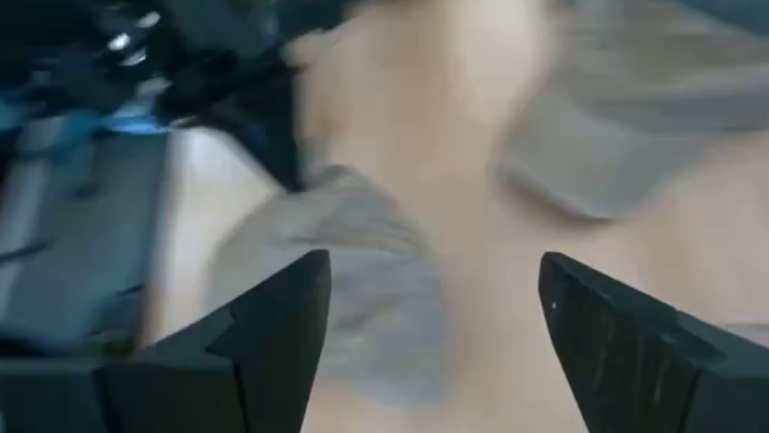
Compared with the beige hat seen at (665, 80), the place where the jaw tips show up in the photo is lower.
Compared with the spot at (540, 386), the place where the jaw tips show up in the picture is higher.
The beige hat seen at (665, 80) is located 32 centimeters from the end effector's fingertips.
